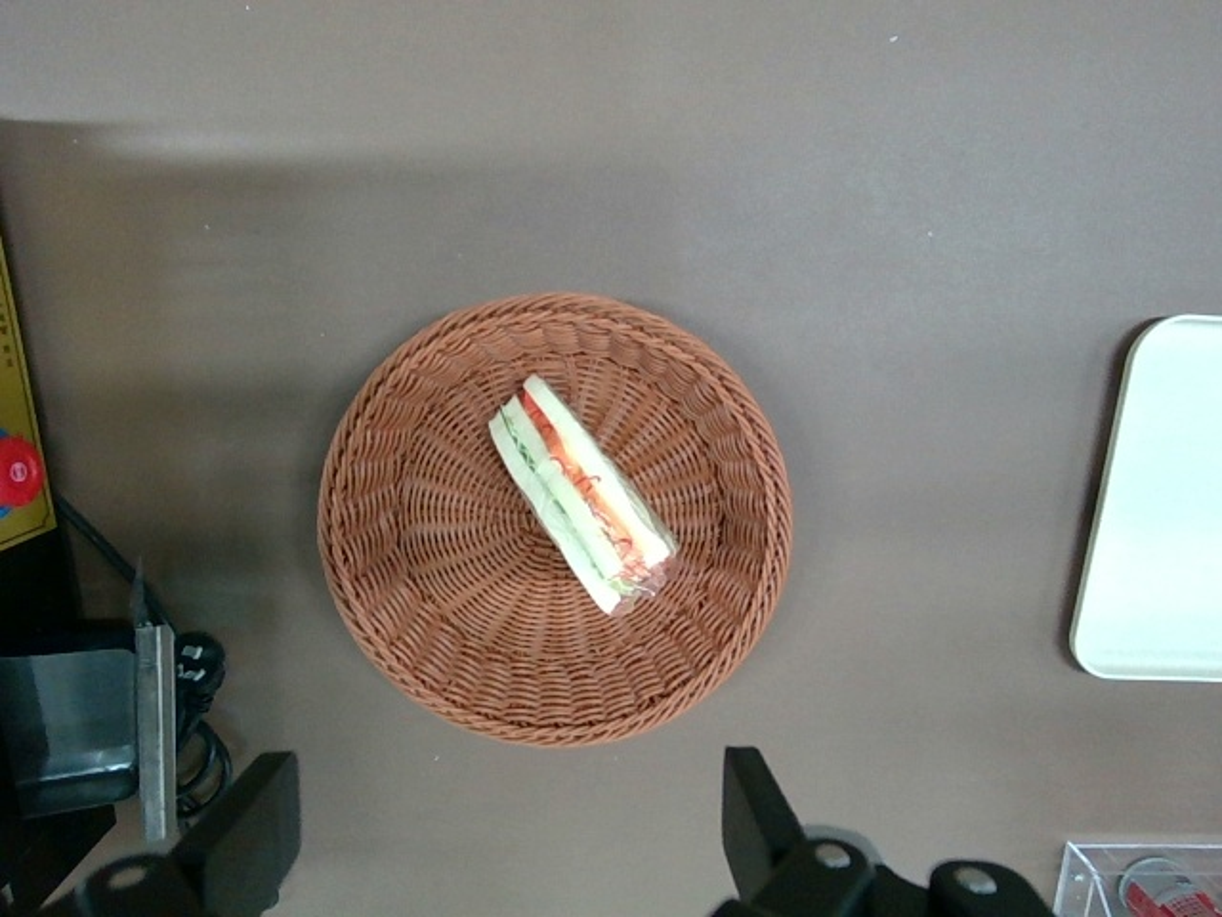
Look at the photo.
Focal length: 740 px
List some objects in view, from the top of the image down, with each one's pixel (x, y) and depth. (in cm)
- red emergency stop button: [21, 472]; 43.3 cm
- wrapped sandwich: [617, 549]; 39.3 cm
- round wicker basket: [438, 568]; 50.5 cm
- white plastic tray: [1150, 600]; 54.2 cm

